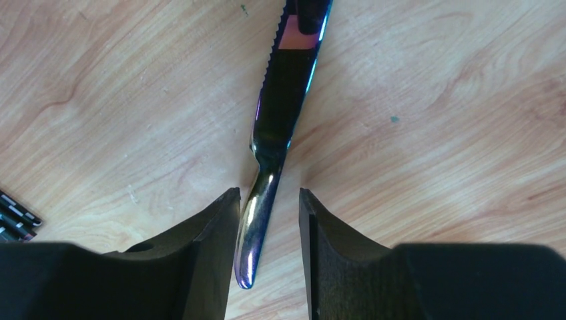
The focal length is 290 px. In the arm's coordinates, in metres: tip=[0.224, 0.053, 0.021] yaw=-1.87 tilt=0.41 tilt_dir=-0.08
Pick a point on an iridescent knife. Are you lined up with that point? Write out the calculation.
Iridescent knife: at (298, 41)
Going straight down, the gripper lands at: (269, 191)
Gap right in the picture ≈ 0.013 m
Gap up in the picture ≈ 0.075 m
Picture right, in the arm's axes = (cos(yaw), sin(yaw)) = (cos(-1.87), sin(-1.87)) = (-0.295, -0.956)
Picture up, in the arm's axes = (-sin(yaw), cos(yaw)) = (0.956, -0.295)
Move = gap right × picture right + gap up × picture up = 0.013 × (-0.295, -0.956) + 0.075 × (0.956, -0.295) = (0.068, -0.035) m
New position = tip + move = (0.224, 0.053) + (0.068, -0.035) = (0.292, 0.018) m
Length of the move = √(0.068² + (-0.035)²) = 0.076 m
Lined up (within 0.02 m)? 0.076 ≥ 0.02, so no
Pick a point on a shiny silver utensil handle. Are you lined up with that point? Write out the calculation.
Shiny silver utensil handle: at (254, 220)
Going straight down, the gripper lands at: (269, 191)
Gap right in the picture ≈ -0.008 m
Gap up in the picture ≈ -0.018 m
Picture right, in the arm's axes = (cos(yaw), sin(yaw)) = (cos(-1.87), sin(-1.87)) = (-0.295, -0.956)
Picture up, in the arm's axes = (-sin(yaw), cos(yaw)) = (0.956, -0.295)
Move = gap right × picture right + gap up × picture up = -0.008 × (-0.295, -0.956) + (-0.018) × (0.956, -0.295) = (-0.015, 0.013) m
New position = tip + move = (0.224, 0.053) + (-0.015, 0.013) = (0.209, 0.066) m
Length of the move = √((-0.015)² + 0.013²) = 0.01985 m
Lined up (within 0.02 m)? 0.01985 < 0.02, so yes
